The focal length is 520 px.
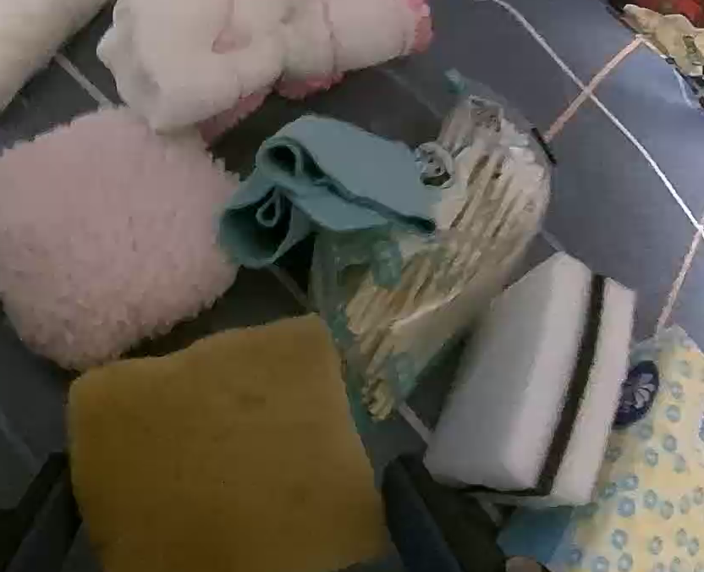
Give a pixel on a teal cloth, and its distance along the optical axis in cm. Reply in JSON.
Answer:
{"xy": [310, 190], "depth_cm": 11.4}

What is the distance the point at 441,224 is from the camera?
0.475 ft

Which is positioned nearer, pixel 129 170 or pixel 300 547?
pixel 300 547

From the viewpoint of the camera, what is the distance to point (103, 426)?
9.4cm

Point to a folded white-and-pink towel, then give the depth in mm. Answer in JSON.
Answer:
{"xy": [275, 23], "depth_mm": 142}

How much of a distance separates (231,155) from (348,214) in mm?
70

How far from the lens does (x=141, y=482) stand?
93 millimetres

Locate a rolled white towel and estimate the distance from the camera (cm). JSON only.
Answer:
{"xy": [23, 23], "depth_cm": 14.1}

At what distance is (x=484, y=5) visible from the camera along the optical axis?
0.232 m

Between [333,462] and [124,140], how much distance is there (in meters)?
0.100

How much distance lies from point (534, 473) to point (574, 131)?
169 mm

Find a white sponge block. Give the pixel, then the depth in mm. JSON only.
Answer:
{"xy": [538, 394], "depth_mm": 110}

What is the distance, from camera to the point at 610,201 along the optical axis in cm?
21.0

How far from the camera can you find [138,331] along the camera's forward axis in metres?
0.120

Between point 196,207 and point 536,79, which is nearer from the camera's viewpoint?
point 196,207

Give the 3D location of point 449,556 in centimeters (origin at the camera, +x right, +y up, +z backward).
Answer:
(1.9, -4.5, -7.9)

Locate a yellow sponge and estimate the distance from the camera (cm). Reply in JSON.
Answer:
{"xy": [225, 470], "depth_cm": 9.8}

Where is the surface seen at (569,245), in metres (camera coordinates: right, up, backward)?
(0.088, 0.017, -0.195)

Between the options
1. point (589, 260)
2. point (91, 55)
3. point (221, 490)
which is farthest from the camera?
point (589, 260)

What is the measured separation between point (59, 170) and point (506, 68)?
0.191 meters

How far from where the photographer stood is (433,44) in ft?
0.689

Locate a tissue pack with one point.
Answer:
(690,488)

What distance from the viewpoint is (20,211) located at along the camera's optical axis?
0.114 metres
